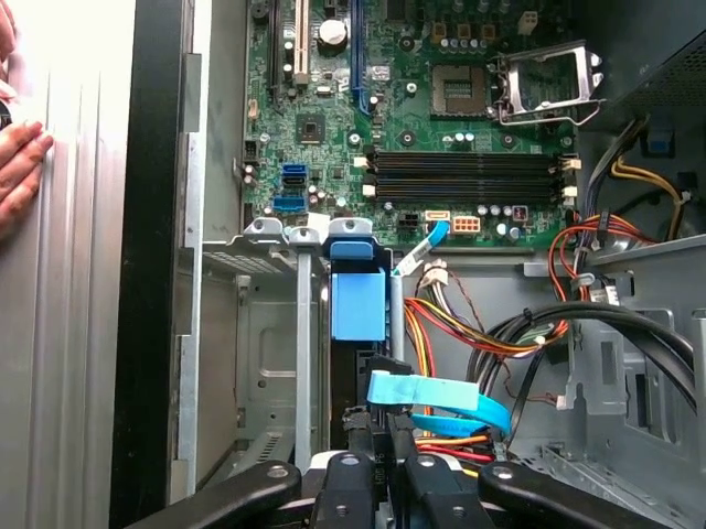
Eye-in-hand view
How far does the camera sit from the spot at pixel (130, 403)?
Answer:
Approximately 15.1 centimetres.
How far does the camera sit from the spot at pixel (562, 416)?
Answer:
Approximately 32.4 centimetres.
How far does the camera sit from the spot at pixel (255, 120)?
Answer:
Approximately 32.4 centimetres.
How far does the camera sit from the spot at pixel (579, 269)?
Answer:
Approximately 30.1 centimetres.
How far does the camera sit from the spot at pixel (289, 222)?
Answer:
Approximately 31.7 centimetres.
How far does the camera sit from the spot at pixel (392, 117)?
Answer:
Approximately 32.6 centimetres.
